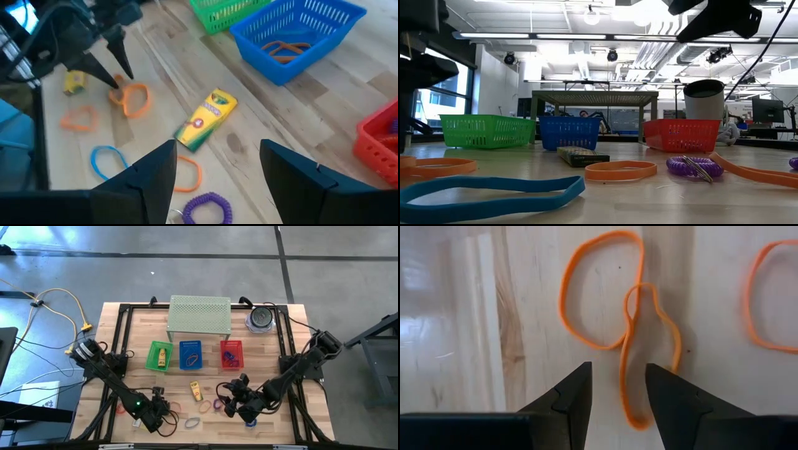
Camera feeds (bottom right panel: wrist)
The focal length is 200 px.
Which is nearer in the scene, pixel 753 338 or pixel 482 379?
pixel 753 338

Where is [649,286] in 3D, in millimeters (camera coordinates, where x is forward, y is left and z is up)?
(114, -28, 30)

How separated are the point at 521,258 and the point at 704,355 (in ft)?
0.40

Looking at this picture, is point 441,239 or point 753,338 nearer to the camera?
point 753,338

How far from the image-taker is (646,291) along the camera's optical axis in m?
0.11

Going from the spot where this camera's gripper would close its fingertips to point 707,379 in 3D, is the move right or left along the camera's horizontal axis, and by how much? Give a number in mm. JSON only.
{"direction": "right", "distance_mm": 48}

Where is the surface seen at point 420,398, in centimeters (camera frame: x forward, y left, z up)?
(13.6, 12.3, -4.0)

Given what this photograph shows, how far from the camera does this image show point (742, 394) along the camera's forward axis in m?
0.11

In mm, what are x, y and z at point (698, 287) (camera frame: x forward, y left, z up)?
(110, -54, 29)

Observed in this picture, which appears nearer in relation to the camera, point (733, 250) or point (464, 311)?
point (733, 250)

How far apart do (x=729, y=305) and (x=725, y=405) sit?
0.221 feet

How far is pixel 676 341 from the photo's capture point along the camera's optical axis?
0.363 feet

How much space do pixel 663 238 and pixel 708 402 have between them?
9.1 centimetres

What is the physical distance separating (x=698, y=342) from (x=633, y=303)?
0.04 meters

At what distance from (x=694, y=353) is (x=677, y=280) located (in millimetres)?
42

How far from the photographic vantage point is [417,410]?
0.446 feet

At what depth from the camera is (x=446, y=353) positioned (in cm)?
13.3

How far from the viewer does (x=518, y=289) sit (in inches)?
4.95

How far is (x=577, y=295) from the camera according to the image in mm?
120

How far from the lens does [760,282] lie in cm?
10.6

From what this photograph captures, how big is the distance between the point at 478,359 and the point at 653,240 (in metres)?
0.13

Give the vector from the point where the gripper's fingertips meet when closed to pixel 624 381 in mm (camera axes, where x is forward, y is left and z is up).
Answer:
(5, -4, -4)

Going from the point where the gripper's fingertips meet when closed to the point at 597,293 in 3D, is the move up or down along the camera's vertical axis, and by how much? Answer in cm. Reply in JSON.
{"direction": "up", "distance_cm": 4.6}

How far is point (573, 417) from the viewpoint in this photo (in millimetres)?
65

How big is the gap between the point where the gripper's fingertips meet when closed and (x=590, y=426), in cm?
3.7
